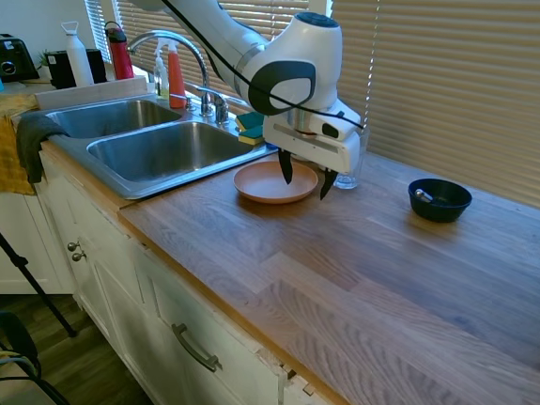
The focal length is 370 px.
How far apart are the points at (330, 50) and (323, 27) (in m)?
0.033
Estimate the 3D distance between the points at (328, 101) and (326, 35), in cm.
10.6
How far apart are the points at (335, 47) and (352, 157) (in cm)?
18.2
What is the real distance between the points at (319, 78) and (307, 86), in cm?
3.4
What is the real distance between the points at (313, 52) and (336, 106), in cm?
11.9
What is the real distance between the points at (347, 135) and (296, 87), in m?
0.126
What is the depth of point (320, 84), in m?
0.578
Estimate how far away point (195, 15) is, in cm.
52.2
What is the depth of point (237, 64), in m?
0.548
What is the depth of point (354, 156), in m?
0.653
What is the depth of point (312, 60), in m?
0.543
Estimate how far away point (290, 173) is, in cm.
79.2
